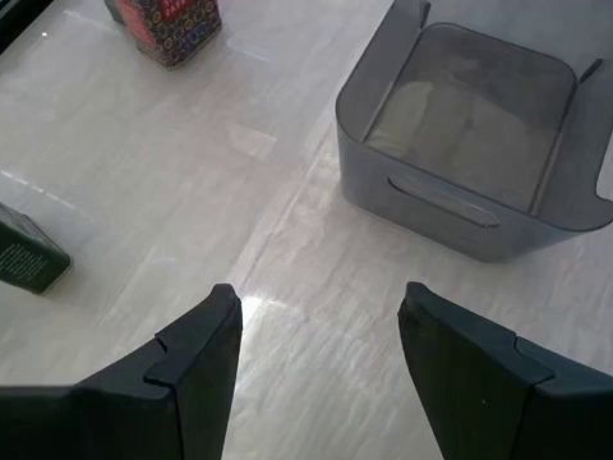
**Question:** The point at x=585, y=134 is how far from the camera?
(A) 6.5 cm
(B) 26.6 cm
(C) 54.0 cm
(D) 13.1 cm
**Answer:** (B) 26.6 cm

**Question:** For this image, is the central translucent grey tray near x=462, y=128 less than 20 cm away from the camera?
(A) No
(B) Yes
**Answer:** (A) No

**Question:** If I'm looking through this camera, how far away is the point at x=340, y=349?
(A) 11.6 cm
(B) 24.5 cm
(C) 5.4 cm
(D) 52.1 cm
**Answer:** (B) 24.5 cm

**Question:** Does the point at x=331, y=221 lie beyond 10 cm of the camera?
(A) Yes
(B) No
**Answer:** (A) Yes

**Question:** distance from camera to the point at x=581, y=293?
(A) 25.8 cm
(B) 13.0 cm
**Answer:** (A) 25.8 cm

